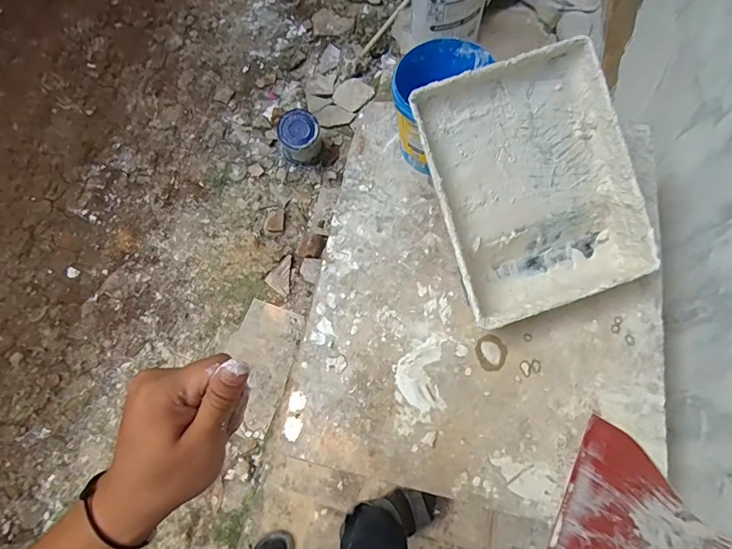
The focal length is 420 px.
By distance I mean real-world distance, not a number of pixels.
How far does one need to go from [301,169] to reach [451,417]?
1186 millimetres

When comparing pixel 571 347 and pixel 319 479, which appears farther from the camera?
pixel 319 479

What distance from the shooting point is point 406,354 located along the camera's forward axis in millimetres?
658

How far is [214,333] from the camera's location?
1.360m

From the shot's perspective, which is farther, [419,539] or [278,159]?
[278,159]

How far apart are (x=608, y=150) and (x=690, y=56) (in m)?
0.530

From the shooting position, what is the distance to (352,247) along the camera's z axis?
28.79 inches

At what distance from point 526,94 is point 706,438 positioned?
56.8 centimetres

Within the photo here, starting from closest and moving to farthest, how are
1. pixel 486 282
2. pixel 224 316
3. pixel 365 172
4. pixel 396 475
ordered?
pixel 396 475
pixel 486 282
pixel 365 172
pixel 224 316

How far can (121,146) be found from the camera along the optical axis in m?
1.662

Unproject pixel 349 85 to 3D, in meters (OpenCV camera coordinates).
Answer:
(-0.070, -0.777, 1.708)

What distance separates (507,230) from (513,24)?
140.9cm

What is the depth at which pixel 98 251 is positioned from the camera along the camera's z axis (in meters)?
1.490

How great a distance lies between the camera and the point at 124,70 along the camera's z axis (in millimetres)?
1823

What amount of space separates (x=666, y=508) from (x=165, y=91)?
2.047 meters

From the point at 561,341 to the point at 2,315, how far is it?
1.819 meters

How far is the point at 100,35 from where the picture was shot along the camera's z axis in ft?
6.140

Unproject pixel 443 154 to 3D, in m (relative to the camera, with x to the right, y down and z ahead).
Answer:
(0.115, -0.177, 0.618)

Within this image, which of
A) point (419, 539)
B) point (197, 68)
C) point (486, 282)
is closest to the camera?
point (486, 282)

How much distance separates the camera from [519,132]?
63.2 cm

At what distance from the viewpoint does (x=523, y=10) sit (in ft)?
5.387

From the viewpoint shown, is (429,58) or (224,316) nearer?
(429,58)

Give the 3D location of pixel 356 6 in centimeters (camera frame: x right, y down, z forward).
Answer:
(-4.2, -120.0, 186.2)
